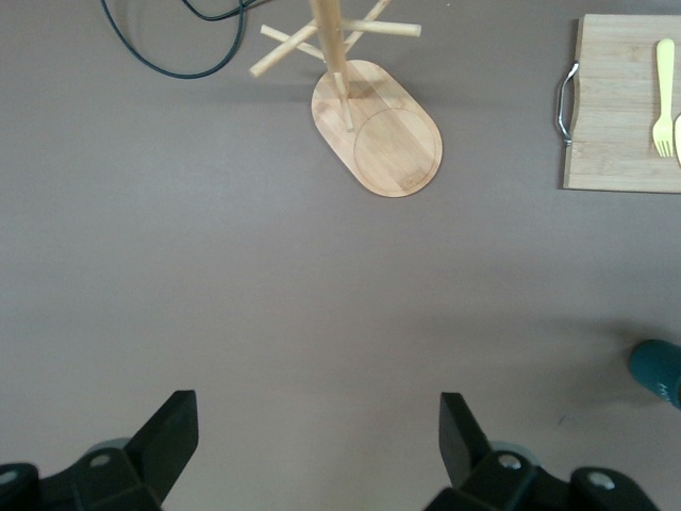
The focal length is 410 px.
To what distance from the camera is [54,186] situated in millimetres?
644

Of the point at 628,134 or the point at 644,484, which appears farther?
the point at 644,484

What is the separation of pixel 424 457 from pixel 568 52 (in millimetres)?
652

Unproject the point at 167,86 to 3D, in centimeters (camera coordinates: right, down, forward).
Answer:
(-26.8, -26.3, 62.2)

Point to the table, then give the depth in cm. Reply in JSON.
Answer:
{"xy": [319, 415], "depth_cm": 66.2}

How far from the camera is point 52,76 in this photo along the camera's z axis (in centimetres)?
62.7

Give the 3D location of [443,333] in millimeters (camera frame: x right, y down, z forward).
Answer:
(154, 114, 640)

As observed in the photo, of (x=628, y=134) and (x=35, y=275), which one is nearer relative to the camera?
(x=628, y=134)

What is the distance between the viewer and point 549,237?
0.618 metres

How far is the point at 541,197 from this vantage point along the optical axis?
2.012 feet

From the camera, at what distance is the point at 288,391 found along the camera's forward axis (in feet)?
2.166

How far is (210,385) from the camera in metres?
0.665

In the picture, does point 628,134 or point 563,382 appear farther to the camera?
point 563,382

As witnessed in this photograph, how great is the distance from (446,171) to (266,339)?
1.242 ft

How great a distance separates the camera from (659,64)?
0.569 metres

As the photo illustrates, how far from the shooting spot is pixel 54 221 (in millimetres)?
649

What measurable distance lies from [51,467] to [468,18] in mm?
978

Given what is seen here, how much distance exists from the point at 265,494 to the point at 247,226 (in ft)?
1.455
